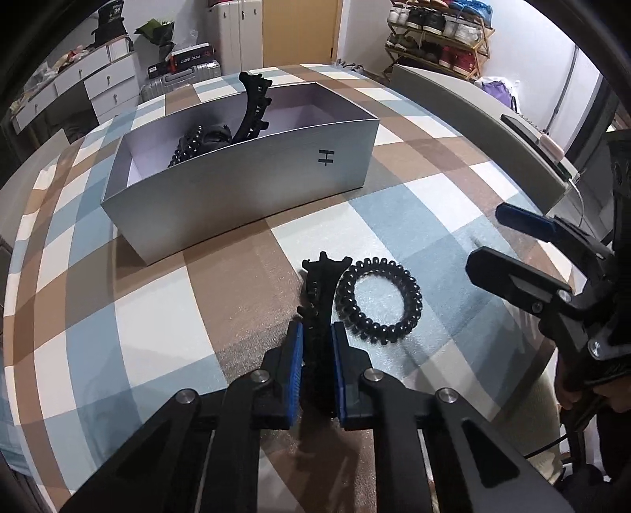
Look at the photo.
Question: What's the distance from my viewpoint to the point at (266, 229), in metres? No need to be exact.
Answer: I'd estimate 0.16 m.

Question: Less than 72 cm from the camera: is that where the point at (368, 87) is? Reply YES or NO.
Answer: YES

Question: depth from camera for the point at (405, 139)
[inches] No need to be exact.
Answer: Looks like 10 in.

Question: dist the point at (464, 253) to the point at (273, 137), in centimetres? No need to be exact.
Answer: Best guess: 16 cm.

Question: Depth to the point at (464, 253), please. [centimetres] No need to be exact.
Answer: The depth is 17 cm.

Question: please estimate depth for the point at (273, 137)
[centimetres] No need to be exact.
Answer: Its depth is about 12 cm.

